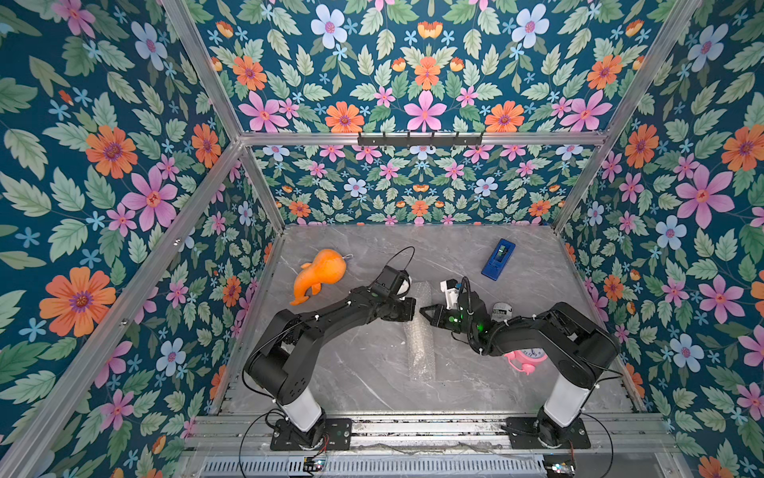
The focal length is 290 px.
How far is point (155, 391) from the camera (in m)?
0.665
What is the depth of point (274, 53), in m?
0.768
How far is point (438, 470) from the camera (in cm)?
70.5
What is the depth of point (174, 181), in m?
0.716
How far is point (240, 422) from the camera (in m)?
0.785
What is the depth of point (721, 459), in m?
0.635
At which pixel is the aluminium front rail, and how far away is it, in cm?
(206, 433), 76.8 cm
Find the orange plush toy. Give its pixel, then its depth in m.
(328, 266), 0.999 m
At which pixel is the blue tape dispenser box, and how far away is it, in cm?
(492, 269), 102.5 cm
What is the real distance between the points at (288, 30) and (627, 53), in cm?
88.9
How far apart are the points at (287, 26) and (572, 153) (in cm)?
94.4
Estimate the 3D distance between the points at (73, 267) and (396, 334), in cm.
73.0
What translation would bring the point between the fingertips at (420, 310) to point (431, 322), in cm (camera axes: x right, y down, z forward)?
2.5, 1.8, -9.0
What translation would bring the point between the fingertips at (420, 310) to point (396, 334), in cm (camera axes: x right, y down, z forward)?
-7.7, 7.8, 1.2
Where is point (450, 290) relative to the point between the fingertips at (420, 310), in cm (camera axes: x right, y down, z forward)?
8.4, -6.8, -5.2
